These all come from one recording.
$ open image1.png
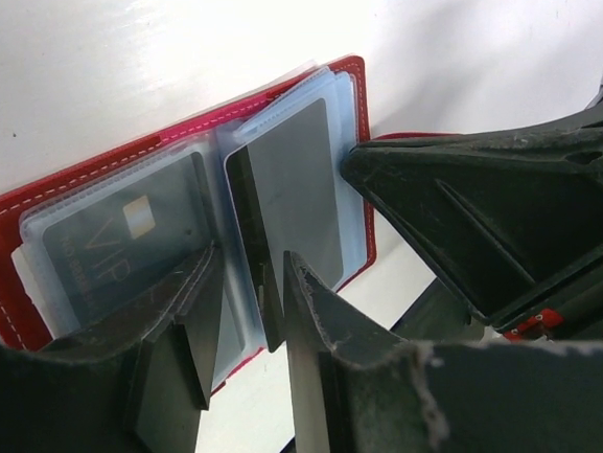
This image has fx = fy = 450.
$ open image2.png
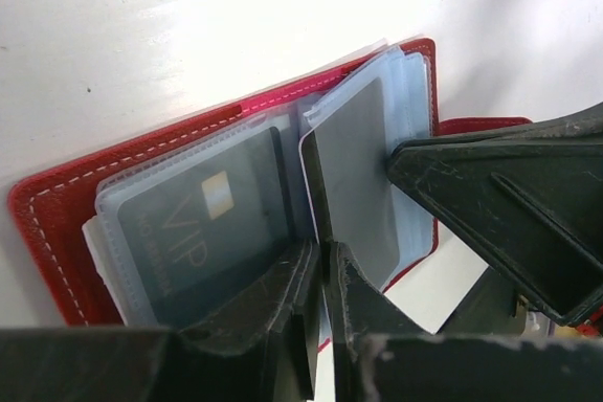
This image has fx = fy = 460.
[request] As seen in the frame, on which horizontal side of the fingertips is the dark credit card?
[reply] left
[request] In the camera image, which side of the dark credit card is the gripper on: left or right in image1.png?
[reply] right
